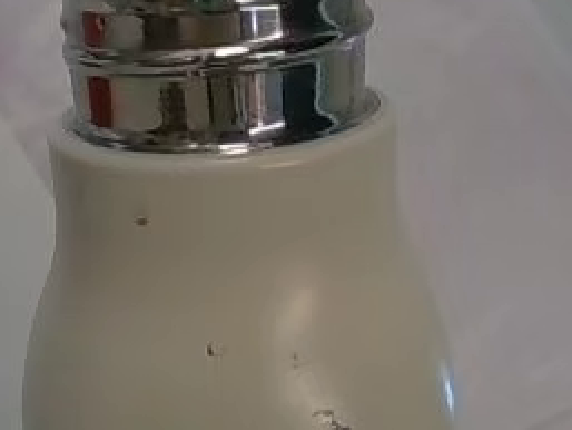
**How far is point (383, 25) to point (243, 139)? I need it in cm.**
45.5

**Depth reading at point (383, 25)? I need it in cm.**
54.9

**need distance point (230, 277) to point (161, 61)
I need it in cm.**
2.9

